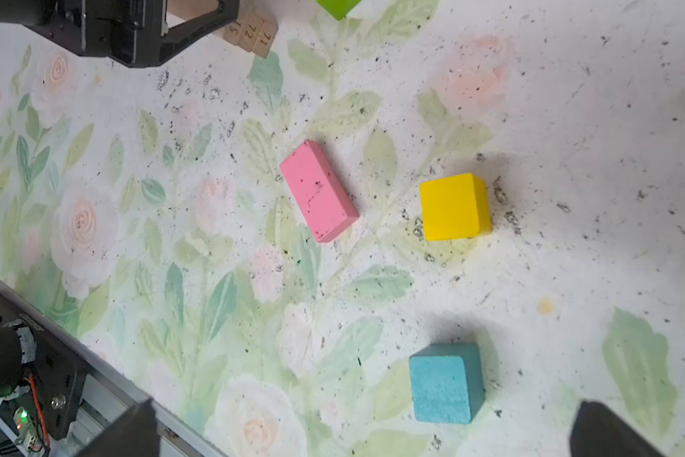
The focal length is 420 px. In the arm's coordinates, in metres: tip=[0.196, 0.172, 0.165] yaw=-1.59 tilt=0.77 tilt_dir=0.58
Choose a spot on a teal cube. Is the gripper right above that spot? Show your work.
Teal cube: at (447, 384)
Going straight down, the gripper lands at: (500, 320)
Offset right in the image ≈ -0.022 m
Offset up in the image ≈ -0.025 m
Image right, in the arm's axes = (cos(yaw), sin(yaw)) = (cos(-1.59), sin(-1.59)) = (-0.019, -1.000)
Image up, in the arm's axes = (-sin(yaw), cos(yaw)) = (1.000, -0.019)
Move = offset right × image right + offset up × image up = -0.022 × (-0.019, -1.000) + (-0.025) × (1.000, -0.019) = (-0.025, 0.022) m
Target = tip + move = (0.196, 0.172) + (-0.025, 0.022) = (0.171, 0.194) m
Distance to move = √((-0.025)² + 0.022²) = 0.033 m
Lined up (within 0.02 m)? 0.033 ≥ 0.02, so no
